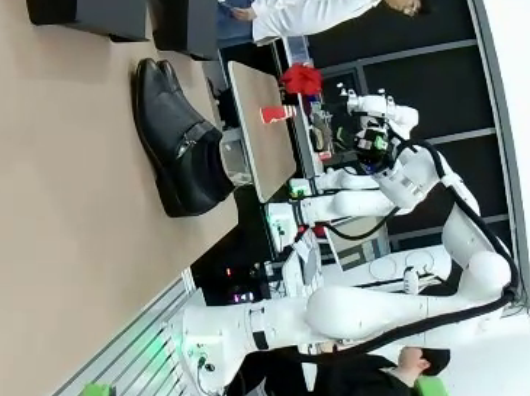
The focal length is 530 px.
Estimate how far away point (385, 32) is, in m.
4.121
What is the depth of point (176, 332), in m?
1.087
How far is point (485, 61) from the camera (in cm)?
382.5
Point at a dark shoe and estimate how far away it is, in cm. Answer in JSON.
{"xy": [170, 126], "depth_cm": 81.0}
